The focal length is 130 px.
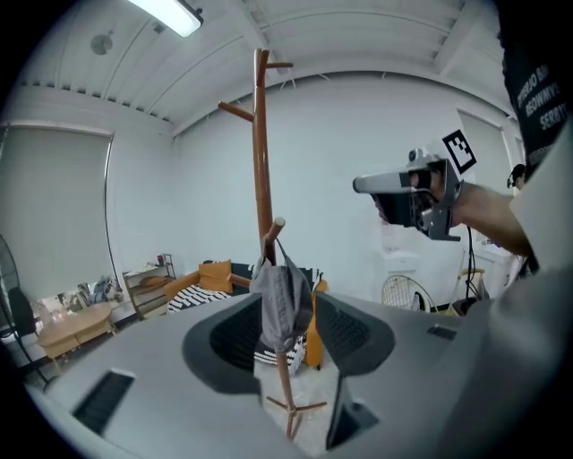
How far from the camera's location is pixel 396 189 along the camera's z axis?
0.469ft

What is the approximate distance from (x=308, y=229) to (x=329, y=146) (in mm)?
823

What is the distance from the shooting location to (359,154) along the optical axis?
1068mm

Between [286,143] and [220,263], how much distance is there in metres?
1.56

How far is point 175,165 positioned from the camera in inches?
69.58

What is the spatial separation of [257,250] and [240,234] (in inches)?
11.11

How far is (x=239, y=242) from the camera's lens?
60.84 inches

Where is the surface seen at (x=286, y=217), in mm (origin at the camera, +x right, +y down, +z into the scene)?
(-3, -121, 1328)

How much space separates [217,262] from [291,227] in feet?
3.70

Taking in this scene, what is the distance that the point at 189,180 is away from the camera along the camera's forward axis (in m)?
1.70

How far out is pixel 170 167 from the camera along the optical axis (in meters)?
1.71

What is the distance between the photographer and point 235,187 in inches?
58.78

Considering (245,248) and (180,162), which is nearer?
(245,248)

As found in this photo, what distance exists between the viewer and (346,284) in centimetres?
122.3

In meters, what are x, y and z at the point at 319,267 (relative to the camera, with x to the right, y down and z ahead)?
(0.315, 0.376, 1.288)

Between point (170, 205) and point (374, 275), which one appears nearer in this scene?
point (374, 275)

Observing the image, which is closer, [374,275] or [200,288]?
[374,275]

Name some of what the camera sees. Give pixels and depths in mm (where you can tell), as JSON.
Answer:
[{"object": "pole", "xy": [260, 152], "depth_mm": 270}, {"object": "short peg", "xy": [274, 230]}, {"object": "cap", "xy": [283, 301]}]
